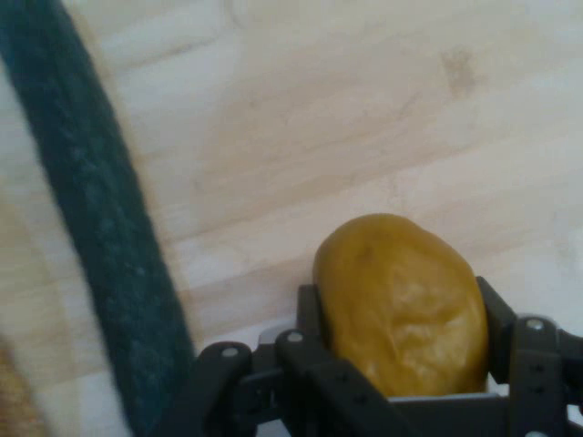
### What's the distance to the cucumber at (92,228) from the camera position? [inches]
About 9.5 inches

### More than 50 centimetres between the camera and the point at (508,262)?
No

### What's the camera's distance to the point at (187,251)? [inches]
About 10.0 inches

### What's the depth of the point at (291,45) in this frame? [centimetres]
About 26.1 centimetres

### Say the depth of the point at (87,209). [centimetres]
About 24.2 centimetres

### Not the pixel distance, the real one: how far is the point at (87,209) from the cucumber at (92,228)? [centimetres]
About 0.8 centimetres

